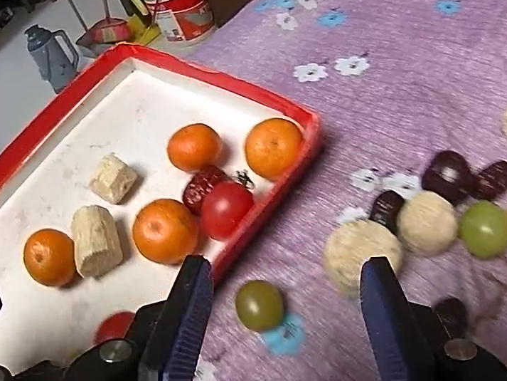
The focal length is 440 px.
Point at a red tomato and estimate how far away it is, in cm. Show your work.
Position in the image: (226, 206)
Opposite edges: (205, 232), (241, 185)
Size in the image = √((241 − 205)² + (232 − 185)²) = 59 px
Actual size ≈ 3.2 cm
Depth = focal length × actual size ÷ size in the image = 440 × 3.2 ÷ 59 = 23.9 cm
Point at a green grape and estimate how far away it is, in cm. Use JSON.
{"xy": [486, 228], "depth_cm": 18.9}
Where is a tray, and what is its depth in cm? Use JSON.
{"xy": [123, 106], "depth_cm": 33.8}
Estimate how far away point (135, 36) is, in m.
2.102
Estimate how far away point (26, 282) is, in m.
0.248
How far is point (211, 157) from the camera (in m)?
0.264
